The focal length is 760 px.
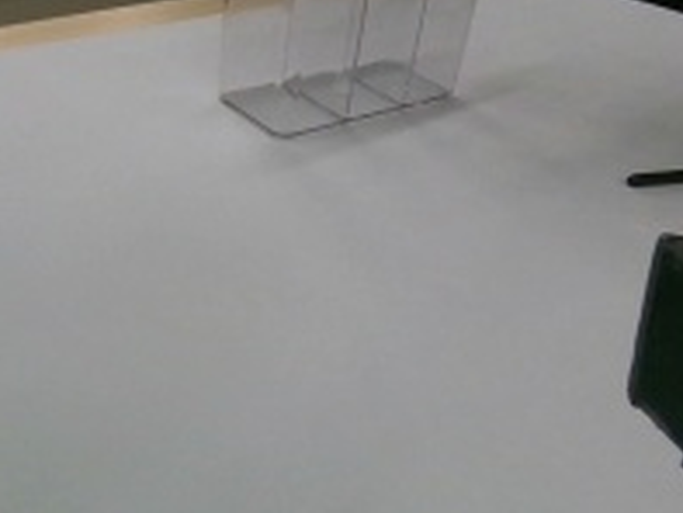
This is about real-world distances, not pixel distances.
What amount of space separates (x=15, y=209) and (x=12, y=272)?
0.138 feet

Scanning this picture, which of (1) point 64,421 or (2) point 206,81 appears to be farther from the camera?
(2) point 206,81

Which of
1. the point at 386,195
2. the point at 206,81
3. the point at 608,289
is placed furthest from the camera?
the point at 206,81

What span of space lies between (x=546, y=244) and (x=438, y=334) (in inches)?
3.23

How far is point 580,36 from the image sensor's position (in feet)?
1.81

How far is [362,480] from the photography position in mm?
209

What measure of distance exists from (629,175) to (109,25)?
1.183 ft

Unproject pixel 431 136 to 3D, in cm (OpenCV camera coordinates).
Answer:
(4.4, -6.1, 39.2)

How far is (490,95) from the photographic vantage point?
44.7 cm

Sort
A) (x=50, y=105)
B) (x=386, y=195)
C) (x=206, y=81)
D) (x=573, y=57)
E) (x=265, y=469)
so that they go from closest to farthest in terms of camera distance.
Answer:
(x=265, y=469) < (x=386, y=195) < (x=50, y=105) < (x=206, y=81) < (x=573, y=57)

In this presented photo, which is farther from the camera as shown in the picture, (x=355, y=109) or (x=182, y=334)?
(x=355, y=109)

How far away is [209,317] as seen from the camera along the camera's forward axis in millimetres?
252

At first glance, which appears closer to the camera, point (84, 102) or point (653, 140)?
point (84, 102)

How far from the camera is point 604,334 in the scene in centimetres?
28.0

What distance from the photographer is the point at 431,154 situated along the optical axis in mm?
375

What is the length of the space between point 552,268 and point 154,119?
19.6 centimetres

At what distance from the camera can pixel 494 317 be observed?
0.28 meters

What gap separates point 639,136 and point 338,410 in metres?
0.27

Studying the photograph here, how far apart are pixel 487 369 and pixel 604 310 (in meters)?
0.06

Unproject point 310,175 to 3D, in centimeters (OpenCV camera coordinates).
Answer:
(-1.5, -3.7, 34.2)

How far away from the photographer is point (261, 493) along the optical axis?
0.20m

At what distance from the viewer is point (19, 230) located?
273 mm

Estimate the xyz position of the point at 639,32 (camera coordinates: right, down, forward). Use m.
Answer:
(0.209, -0.161, 0.575)
